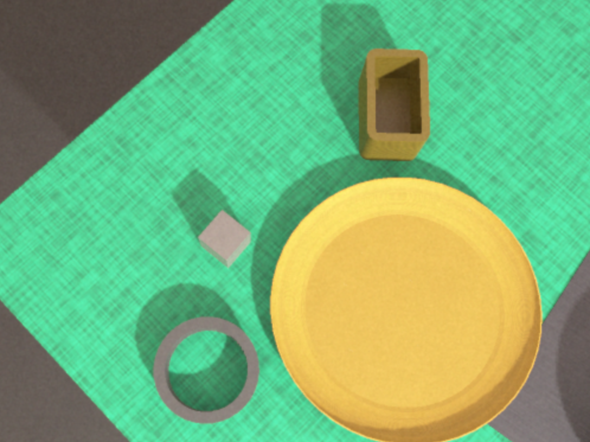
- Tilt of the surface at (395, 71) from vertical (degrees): 1
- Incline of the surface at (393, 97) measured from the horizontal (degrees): 0
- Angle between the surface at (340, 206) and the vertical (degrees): 66
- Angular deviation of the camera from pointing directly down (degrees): 17
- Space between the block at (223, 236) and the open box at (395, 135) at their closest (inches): 6
